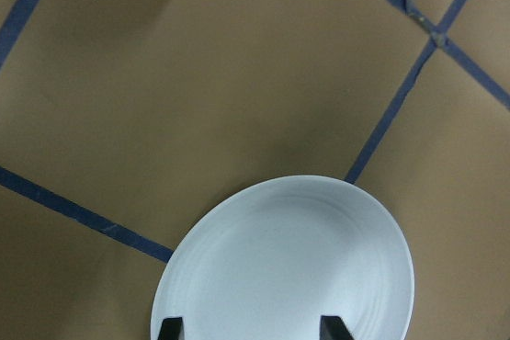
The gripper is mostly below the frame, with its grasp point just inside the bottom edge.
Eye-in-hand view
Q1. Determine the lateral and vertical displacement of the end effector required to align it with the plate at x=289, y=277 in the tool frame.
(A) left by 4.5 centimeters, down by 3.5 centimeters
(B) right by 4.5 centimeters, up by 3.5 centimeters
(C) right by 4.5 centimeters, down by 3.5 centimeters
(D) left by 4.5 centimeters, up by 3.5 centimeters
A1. C

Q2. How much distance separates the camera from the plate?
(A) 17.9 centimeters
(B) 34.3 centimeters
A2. B

